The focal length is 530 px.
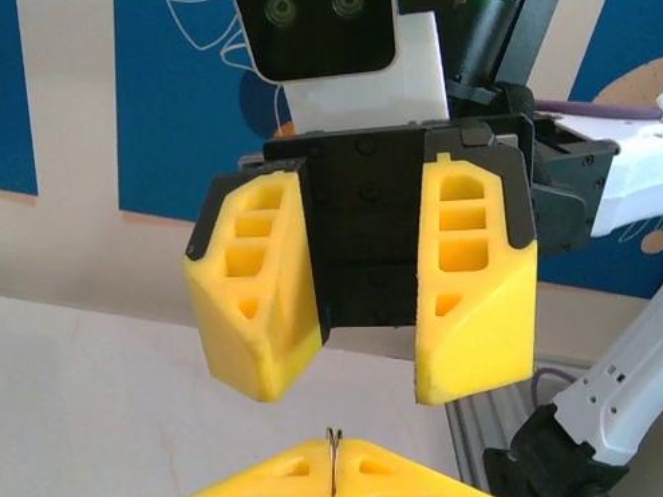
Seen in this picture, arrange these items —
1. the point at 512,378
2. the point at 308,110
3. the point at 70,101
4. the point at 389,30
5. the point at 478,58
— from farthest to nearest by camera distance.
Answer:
the point at 70,101
the point at 478,58
the point at 308,110
the point at 389,30
the point at 512,378

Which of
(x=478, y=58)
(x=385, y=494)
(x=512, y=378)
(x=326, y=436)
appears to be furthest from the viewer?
(x=326, y=436)

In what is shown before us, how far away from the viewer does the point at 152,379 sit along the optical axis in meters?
0.627

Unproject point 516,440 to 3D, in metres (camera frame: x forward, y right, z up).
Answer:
(0.487, 0.174, -0.181)

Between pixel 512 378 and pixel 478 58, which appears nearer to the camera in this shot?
pixel 512 378

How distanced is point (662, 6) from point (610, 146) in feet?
1.476

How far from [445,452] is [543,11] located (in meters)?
0.505

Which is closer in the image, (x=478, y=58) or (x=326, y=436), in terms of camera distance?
(x=478, y=58)

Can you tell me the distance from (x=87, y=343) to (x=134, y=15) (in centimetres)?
40.1

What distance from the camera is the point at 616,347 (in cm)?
44.0

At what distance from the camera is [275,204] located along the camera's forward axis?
14.7 cm

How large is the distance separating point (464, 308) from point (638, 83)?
25.79 inches

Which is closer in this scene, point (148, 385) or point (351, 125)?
point (351, 125)

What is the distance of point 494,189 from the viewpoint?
128 mm

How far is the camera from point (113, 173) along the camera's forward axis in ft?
2.292

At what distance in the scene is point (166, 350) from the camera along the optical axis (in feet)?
2.218

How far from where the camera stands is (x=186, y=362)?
0.662 metres

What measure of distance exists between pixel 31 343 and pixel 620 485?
73.4cm

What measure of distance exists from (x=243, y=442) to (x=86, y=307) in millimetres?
382

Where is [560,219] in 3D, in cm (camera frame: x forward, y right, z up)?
(25.3, 11.0, 1.4)

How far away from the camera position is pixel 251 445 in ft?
1.856

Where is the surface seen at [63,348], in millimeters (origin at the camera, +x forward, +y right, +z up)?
(647, -335, -126)

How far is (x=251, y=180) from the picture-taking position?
5.91 inches
